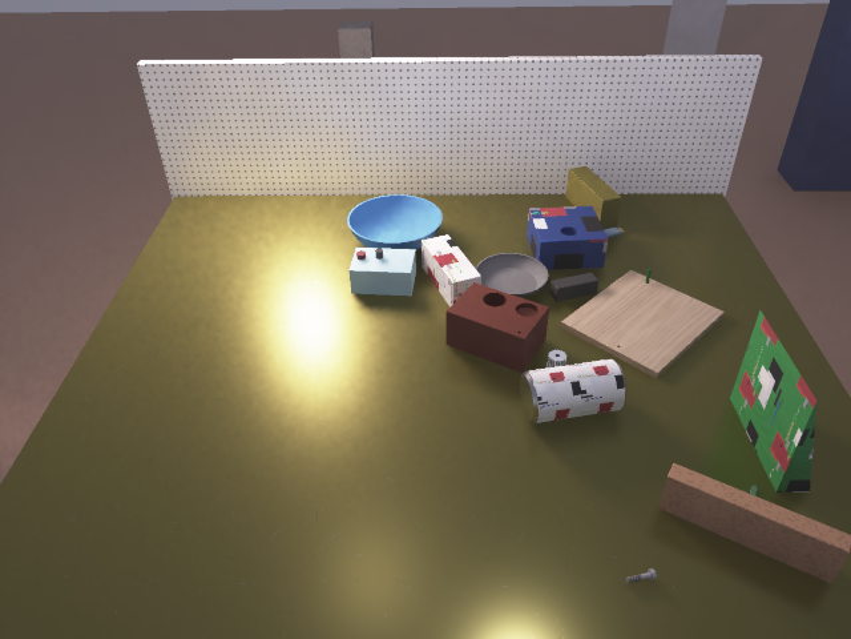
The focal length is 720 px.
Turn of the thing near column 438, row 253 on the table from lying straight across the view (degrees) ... 69 deg
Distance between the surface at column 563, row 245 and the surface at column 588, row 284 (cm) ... 8cm
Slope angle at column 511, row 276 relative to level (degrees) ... 0 deg
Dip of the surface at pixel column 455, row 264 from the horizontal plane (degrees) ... 0 deg
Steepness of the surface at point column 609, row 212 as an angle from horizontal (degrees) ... 90 deg
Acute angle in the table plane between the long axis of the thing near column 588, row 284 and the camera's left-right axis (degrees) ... 18 deg
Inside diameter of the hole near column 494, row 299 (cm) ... 3cm
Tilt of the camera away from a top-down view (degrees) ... 52 deg
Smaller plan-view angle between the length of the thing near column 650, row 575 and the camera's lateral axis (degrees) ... 14 deg
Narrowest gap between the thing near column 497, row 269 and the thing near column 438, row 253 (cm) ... 1cm
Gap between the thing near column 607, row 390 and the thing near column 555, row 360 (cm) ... 3cm
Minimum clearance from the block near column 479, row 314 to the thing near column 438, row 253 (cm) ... 2cm
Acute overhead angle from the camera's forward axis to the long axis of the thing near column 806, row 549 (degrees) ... 57 deg
